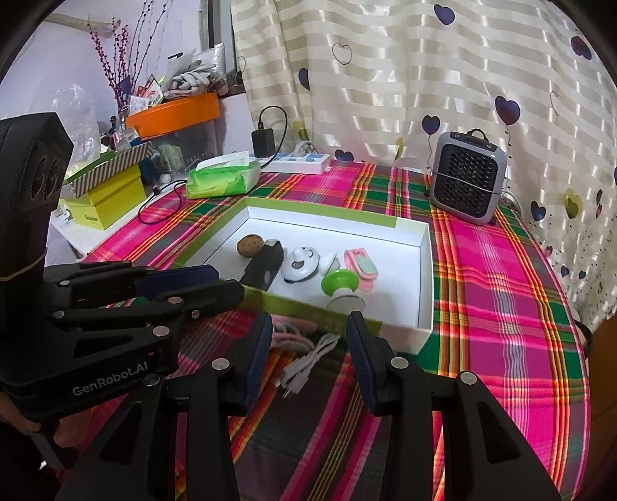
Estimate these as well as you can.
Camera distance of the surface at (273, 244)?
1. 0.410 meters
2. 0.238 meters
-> 2. 0.238 meters
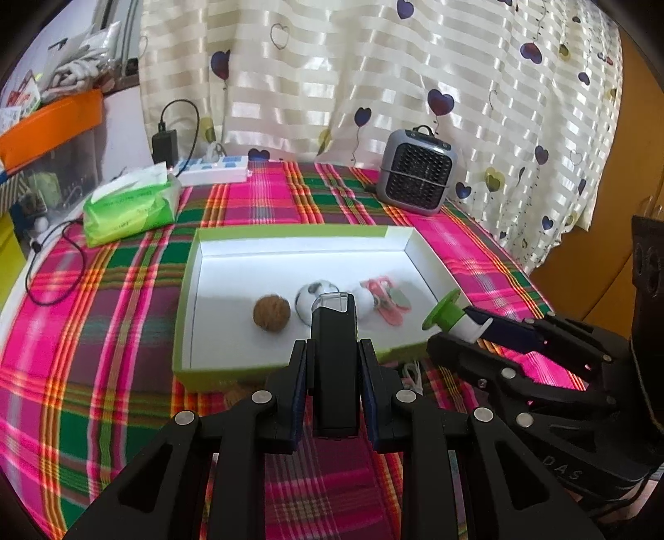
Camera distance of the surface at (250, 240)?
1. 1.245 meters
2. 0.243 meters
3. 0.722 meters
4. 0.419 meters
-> 2. 0.243 meters
